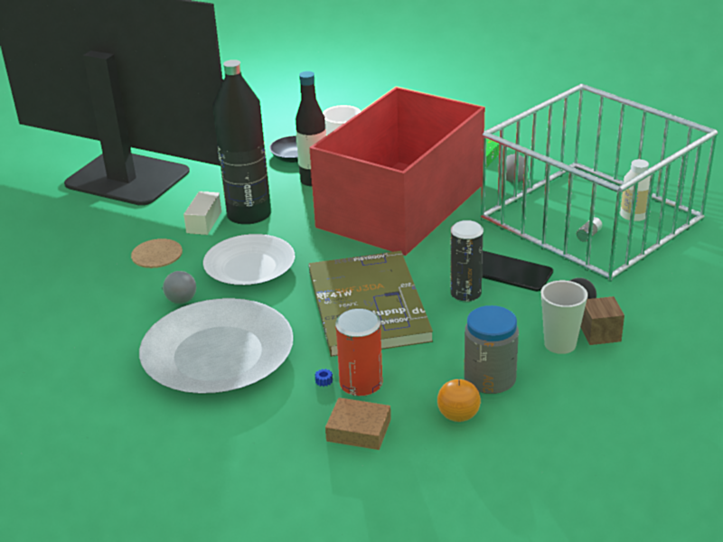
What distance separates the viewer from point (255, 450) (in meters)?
1.530

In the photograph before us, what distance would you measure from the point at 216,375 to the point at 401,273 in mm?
383

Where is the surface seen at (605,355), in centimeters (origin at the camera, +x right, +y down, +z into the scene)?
(38.3, 13.2, 167.6)

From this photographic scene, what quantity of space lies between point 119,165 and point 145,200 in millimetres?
105

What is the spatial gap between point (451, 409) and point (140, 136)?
0.952 metres

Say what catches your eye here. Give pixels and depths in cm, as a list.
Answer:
- cup [562,314]: 163.1 cm

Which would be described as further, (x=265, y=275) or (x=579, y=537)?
(x=265, y=275)

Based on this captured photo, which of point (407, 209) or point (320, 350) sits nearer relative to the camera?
point (320, 350)

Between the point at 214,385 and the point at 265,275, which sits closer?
the point at 214,385

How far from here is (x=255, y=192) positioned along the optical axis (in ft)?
6.616

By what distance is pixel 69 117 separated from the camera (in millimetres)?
2198

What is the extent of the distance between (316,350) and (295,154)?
675 mm

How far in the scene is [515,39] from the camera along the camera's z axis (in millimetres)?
2762

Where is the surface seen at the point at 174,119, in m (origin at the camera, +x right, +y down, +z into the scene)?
(-0.361, -0.293, 2.071)

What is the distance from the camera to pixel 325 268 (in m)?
1.873

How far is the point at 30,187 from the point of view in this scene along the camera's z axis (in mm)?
2206

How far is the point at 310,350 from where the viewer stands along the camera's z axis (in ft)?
5.630

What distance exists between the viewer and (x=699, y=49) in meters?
2.660
